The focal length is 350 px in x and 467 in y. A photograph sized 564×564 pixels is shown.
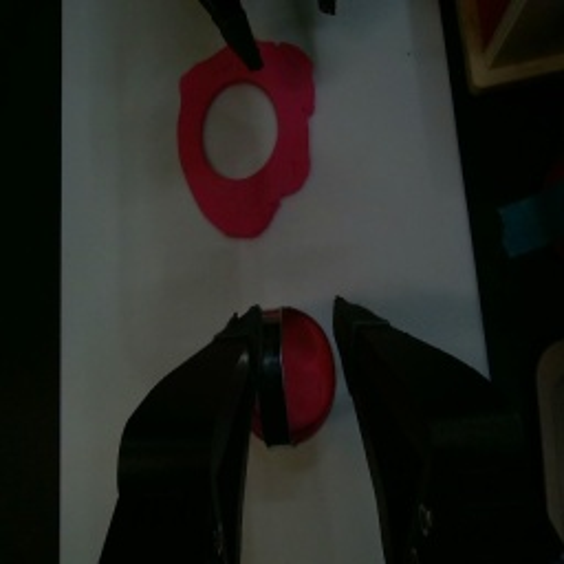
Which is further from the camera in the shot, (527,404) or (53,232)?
(53,232)

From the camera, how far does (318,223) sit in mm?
201

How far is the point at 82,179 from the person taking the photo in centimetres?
22.4

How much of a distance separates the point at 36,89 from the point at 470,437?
11.53 inches

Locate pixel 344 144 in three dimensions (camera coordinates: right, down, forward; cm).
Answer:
(3.8, -6.1, 20.4)

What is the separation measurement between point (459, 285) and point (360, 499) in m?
0.102

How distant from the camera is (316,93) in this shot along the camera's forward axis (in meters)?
0.209

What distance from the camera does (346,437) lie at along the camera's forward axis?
0.188 meters

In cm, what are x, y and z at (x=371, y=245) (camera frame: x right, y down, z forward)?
(5.2, -1.6, 19.6)

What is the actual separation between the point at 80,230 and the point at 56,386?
7.5 cm

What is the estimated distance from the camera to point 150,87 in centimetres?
22.4

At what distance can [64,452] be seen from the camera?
207 millimetres

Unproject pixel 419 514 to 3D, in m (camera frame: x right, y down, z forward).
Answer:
(0.032, 0.040, 0.079)

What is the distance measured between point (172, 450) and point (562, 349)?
200 millimetres

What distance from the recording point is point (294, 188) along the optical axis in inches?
8.04

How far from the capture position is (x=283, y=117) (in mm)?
210

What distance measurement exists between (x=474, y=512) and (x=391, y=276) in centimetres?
13.5

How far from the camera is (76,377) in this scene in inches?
8.30

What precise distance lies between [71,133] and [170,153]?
7.2 cm
